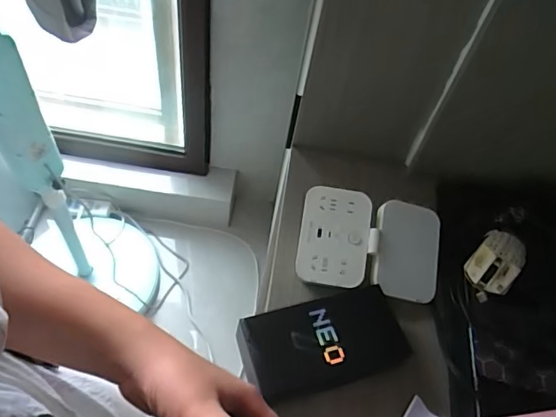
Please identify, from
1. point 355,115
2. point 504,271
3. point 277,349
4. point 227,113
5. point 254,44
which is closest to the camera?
point 277,349

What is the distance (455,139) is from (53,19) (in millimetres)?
702

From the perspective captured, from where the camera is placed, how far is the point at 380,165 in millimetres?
780

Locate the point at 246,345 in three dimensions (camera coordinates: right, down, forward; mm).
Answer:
(-36, 156, 555)

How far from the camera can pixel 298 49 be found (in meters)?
1.252

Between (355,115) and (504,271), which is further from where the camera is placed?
(355,115)

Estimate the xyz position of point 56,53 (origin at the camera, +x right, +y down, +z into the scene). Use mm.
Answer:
(-588, -410, 1302)

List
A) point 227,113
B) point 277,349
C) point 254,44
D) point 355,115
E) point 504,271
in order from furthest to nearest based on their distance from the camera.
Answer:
point 227,113 > point 254,44 > point 355,115 > point 504,271 > point 277,349

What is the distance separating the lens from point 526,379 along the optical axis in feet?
1.878

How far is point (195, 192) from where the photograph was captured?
4.662 ft

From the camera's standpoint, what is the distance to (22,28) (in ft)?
4.048

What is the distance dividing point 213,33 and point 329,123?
2.179 feet

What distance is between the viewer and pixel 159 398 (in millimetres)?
308

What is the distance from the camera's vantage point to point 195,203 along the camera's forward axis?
1442mm

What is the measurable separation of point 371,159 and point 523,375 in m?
0.370

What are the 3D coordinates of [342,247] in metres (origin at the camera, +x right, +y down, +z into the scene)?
(0.083, 0.051, 0.635)

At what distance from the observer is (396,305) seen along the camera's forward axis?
64.0 cm

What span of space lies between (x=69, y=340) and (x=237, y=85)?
112.2cm

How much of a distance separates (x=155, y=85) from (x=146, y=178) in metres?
0.272

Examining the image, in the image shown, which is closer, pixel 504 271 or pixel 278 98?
pixel 504 271

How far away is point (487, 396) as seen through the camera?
55.8 cm

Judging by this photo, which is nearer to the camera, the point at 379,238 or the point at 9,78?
the point at 379,238

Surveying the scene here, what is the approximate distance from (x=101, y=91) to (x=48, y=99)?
152mm
